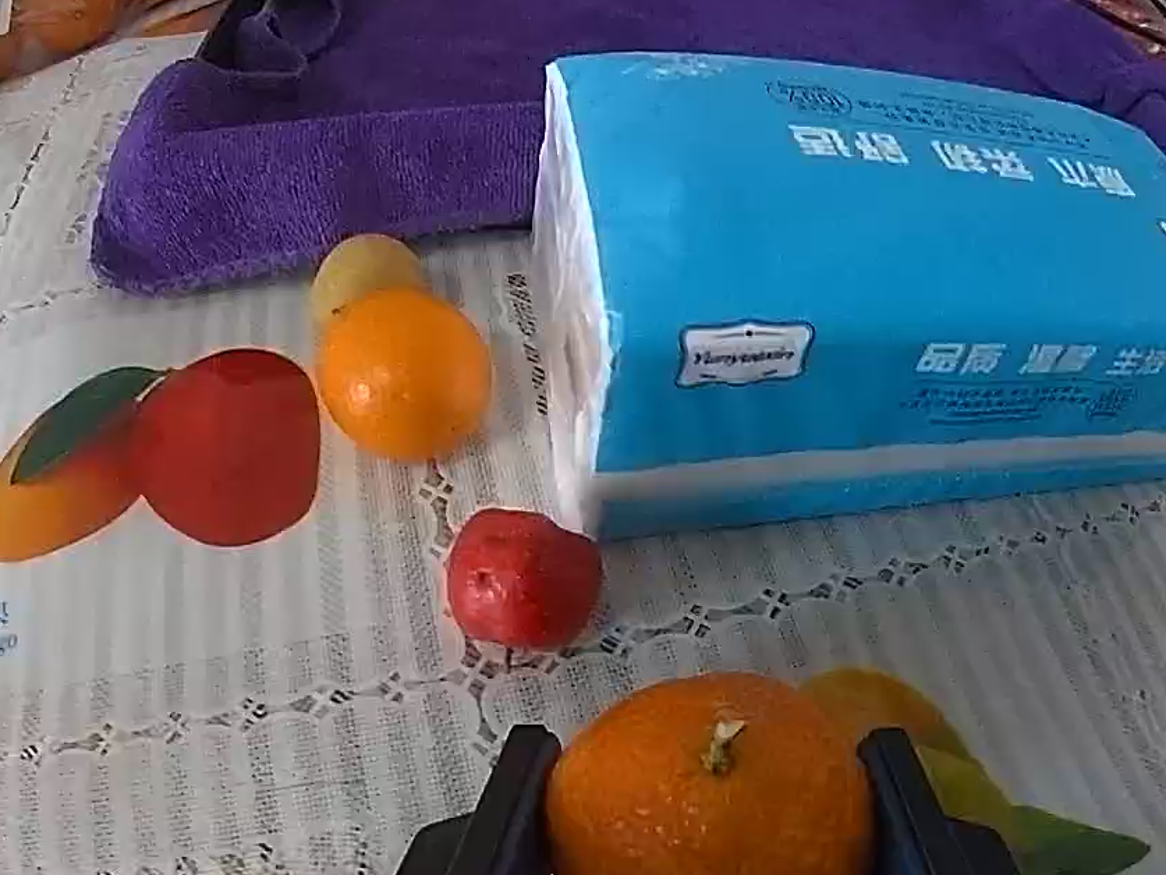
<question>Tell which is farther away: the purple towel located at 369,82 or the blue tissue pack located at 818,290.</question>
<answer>The purple towel is farther.</answer>
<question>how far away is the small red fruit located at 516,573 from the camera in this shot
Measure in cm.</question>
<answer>The camera is 12.7 cm from the small red fruit located at 516,573.</answer>
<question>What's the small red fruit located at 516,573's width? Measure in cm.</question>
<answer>2.4 cm</answer>
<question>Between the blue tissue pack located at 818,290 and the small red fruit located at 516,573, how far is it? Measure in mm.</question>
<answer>It's about 61 mm.</answer>
